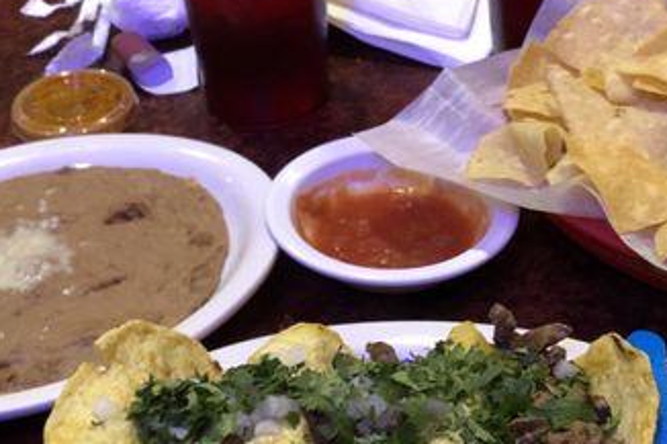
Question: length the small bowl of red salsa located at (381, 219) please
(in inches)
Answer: 4.5 inches

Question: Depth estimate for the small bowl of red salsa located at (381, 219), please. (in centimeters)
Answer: 84.4 centimeters

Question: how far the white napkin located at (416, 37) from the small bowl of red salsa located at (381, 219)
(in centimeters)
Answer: 18.8 centimeters

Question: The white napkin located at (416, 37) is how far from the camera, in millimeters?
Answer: 991 millimeters

